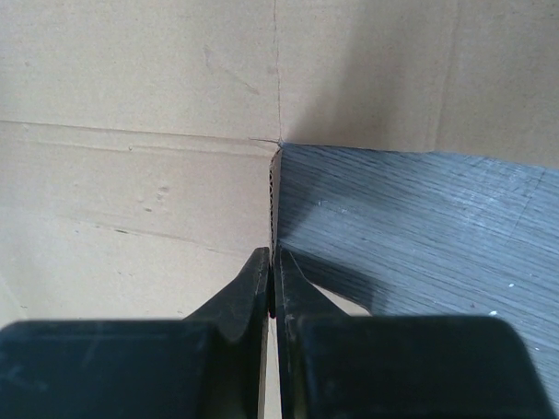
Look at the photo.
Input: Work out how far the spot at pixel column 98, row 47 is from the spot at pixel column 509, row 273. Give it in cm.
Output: Somewhere around 21.3 centimeters.
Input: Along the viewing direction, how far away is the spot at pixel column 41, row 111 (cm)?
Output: The spot at pixel column 41, row 111 sits about 20.4 centimeters away.
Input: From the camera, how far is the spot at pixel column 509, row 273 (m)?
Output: Looks like 0.154 meters.
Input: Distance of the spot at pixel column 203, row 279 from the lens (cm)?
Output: About 22.1 centimeters.
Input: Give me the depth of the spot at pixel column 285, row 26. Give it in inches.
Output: It's roughly 5.5 inches from the lens.
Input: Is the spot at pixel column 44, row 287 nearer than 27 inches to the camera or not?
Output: yes
